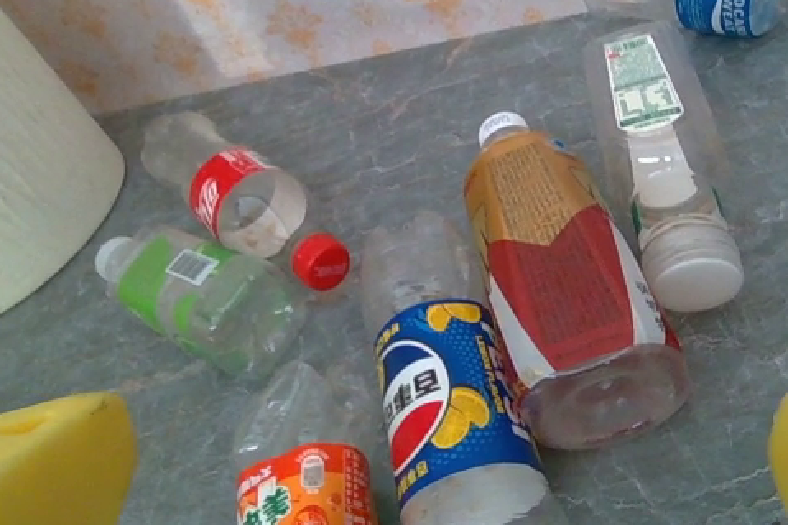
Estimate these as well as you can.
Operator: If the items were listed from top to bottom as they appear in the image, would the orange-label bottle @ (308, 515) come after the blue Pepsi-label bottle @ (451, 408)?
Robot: yes
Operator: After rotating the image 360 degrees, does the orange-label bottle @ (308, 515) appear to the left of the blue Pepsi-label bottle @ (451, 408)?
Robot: yes
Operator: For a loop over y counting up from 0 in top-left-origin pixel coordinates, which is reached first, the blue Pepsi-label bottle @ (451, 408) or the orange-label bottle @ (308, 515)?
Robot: the blue Pepsi-label bottle
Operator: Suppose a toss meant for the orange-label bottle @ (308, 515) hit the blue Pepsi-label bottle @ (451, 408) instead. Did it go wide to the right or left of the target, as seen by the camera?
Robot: right
